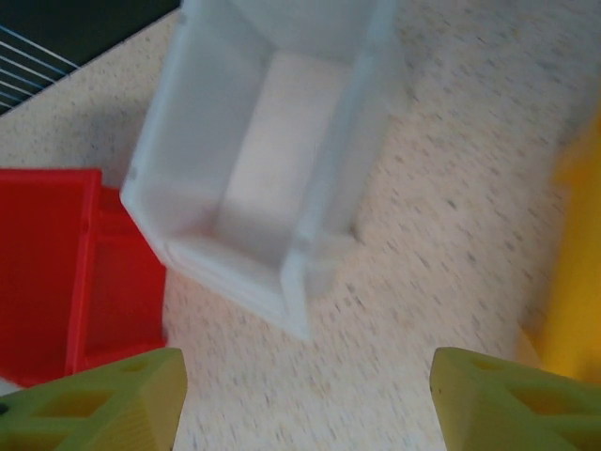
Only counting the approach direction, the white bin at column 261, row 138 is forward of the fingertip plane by 199 millimeters.
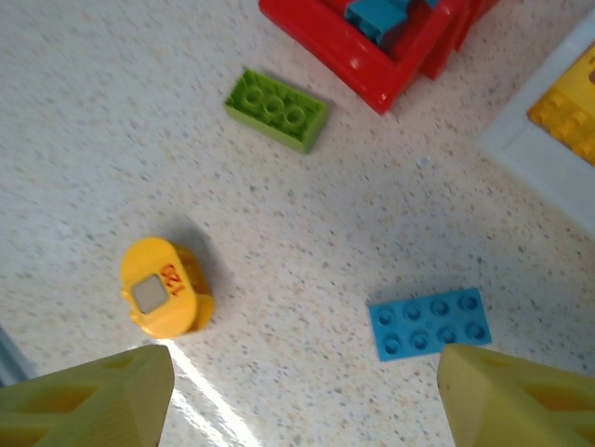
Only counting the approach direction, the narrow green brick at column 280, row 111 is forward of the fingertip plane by 180 millimeters.
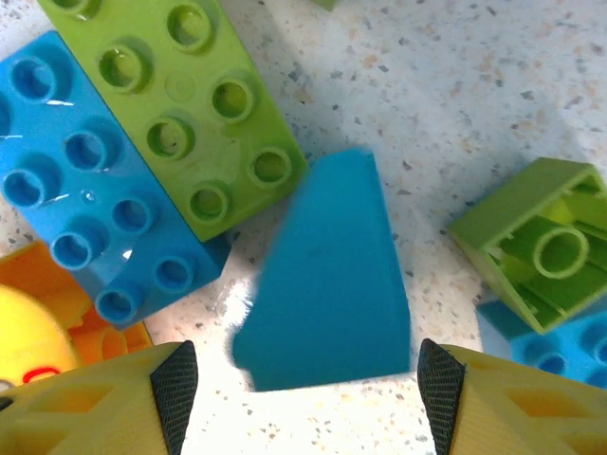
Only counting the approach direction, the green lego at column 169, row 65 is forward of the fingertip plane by 15 millimeters.
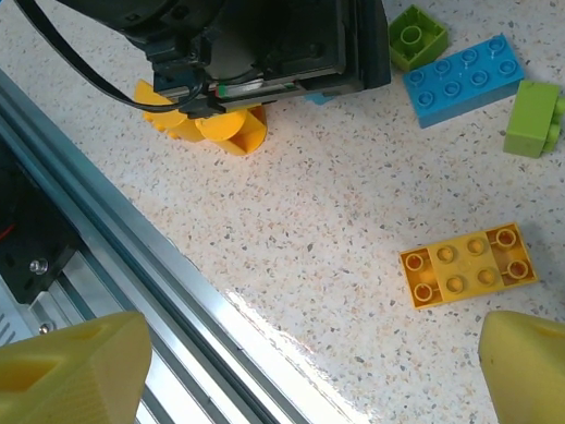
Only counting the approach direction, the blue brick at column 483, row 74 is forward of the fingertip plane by 177 millimeters.
